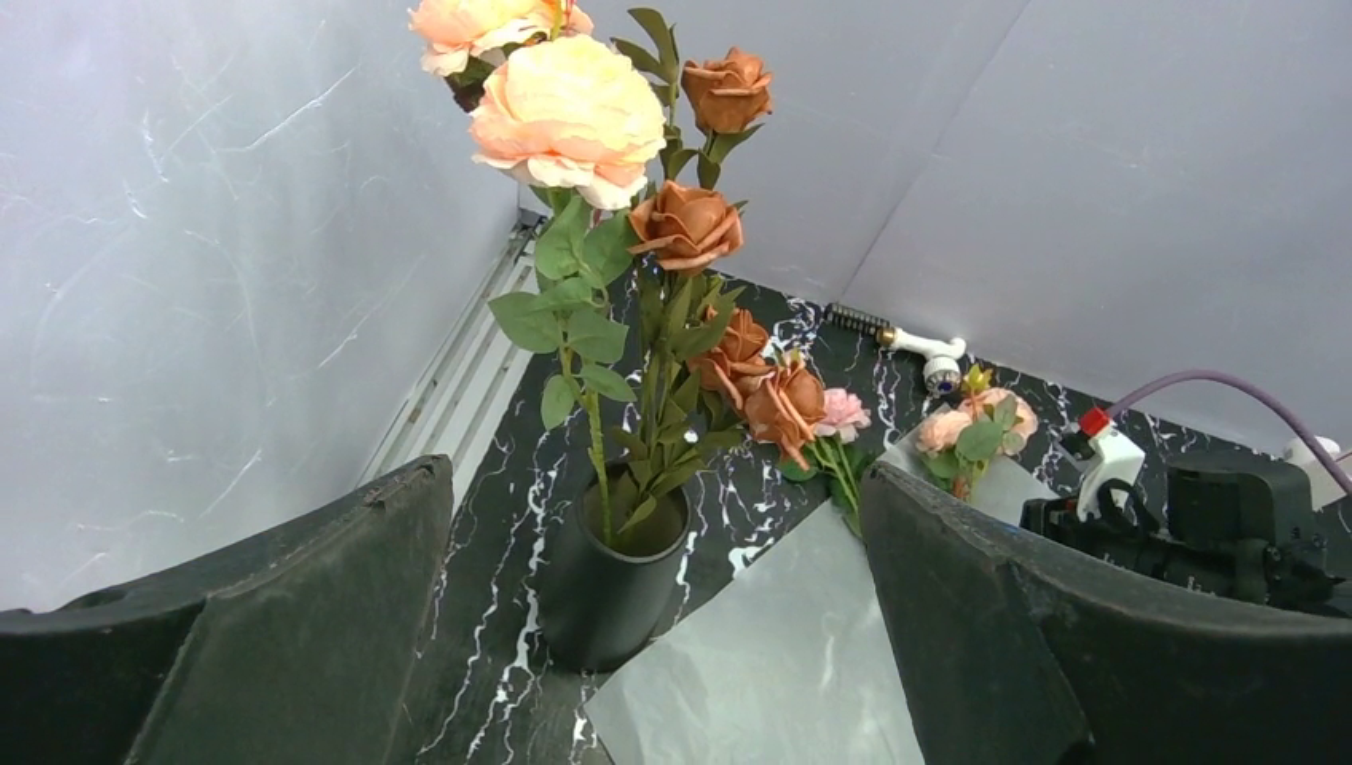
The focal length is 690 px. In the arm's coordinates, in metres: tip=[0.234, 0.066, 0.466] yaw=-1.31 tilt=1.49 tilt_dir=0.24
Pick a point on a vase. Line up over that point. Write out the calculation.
Vase: at (608, 588)
Where the gripper would land: (541, 753)
Offset right in the image ≈ 0.025 m
Offset up in the image ≈ 0.070 m
Image right, in the arm's axes = (cos(yaw), sin(yaw)) = (cos(-1.31), sin(-1.31)) = (0.258, -0.966)
Image up, in the arm's axes = (-sin(yaw), cos(yaw)) = (0.966, 0.258)
Move = offset right × image right + offset up × image up = 0.025 × (0.258, -0.966) + 0.070 × (0.966, 0.258) = (0.074, -0.006) m
Target = tip + move = (0.234, 0.066) + (0.074, -0.006) = (0.308, 0.060) m
Length of the move = √(0.074² + (-0.006)²) = 0.074 m
Lined up before the move (within 0.02 m)? 0.074 ≥ 0.02, so no
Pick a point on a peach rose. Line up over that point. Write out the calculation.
Peach rose: at (565, 128)
Where the gripper would land: (541, 753)
Offset right in the image ≈ -0.029 m (measured parallel to the ground, though from here the point appears right of the landing spot)
Offset up in the image ≈ 0.164 m
Image right, in the arm's axes = (cos(yaw), sin(yaw)) = (cos(-1.31), sin(-1.31)) = (0.258, -0.966)
Image up, in the arm's axes = (-sin(yaw), cos(yaw)) = (0.966, 0.258)
Move = offset right × image right + offset up × image up = -0.029 × (0.258, -0.966) + 0.164 × (0.966, 0.258) = (0.151, 0.070) m
Target = tip + move = (0.234, 0.066) + (0.151, 0.070) = (0.385, 0.136) m
Length of the move = √(0.151² + 0.070²) = 0.166 m
Lined up before the move (within 0.02 m)? 0.166 ≥ 0.02, so no
